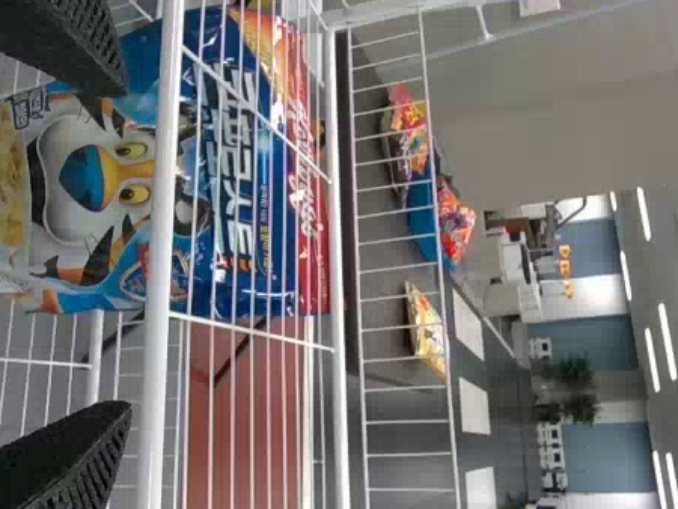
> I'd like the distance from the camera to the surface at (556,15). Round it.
1.66m
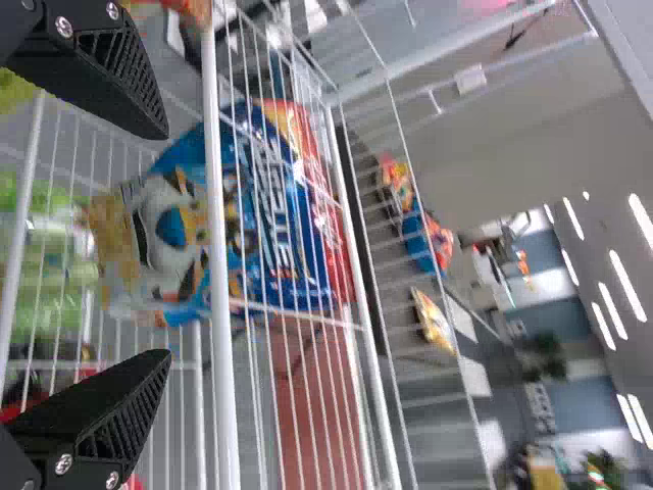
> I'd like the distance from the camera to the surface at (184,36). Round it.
1.96m
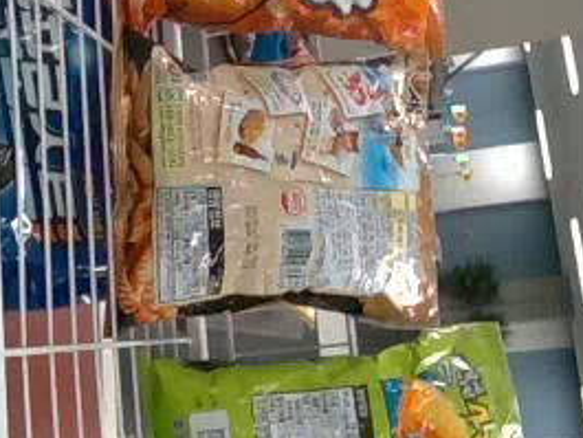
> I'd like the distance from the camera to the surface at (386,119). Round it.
0.51m
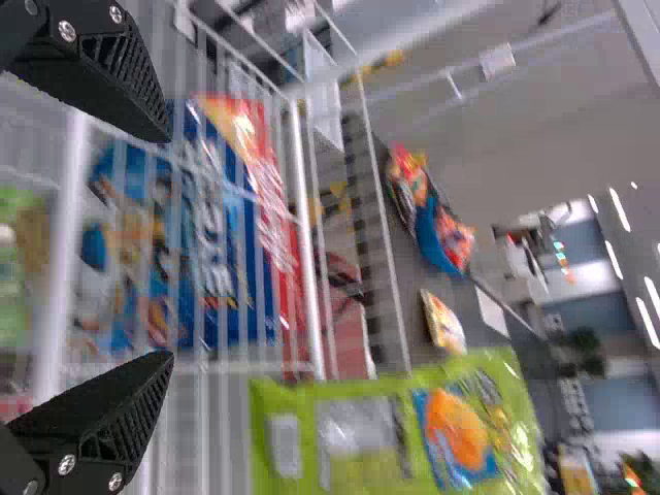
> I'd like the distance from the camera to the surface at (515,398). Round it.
0.32m
